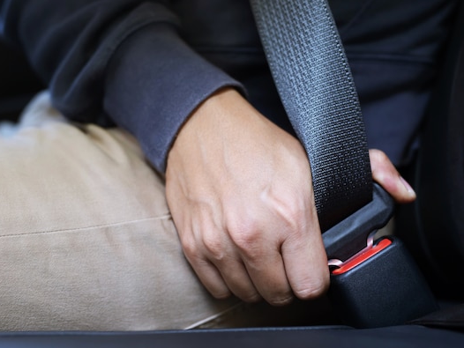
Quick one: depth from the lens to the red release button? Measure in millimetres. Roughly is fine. Roughly 464mm.
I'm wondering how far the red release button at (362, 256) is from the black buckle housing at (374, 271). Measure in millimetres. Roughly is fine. Roughly 12mm.
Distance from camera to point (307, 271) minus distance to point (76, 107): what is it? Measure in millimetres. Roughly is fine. Roughly -101mm.
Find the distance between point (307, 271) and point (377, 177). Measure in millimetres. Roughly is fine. Roughly 70mm.
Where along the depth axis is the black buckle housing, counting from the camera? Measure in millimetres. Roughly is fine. Roughly 455mm.
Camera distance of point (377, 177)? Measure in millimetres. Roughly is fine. Roughly 482mm.
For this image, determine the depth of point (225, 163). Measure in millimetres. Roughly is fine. Roughly 474mm.
